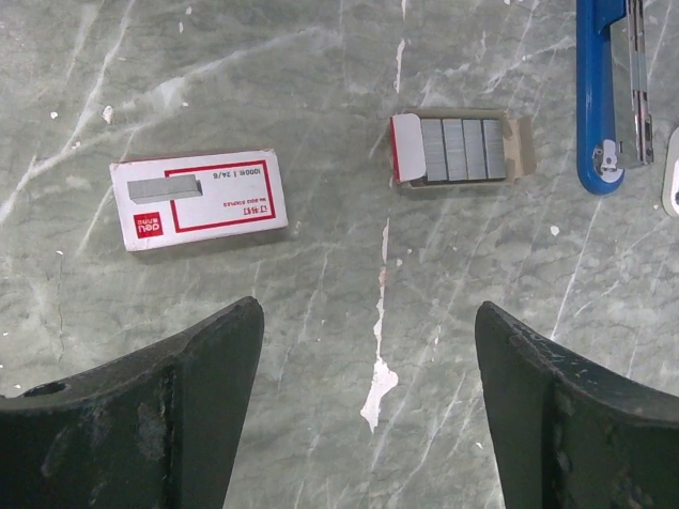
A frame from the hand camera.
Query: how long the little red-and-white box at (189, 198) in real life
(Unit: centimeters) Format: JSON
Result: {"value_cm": 6.8}
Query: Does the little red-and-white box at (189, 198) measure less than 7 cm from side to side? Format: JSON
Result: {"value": true}
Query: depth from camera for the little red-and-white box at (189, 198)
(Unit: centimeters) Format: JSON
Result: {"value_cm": 19.8}
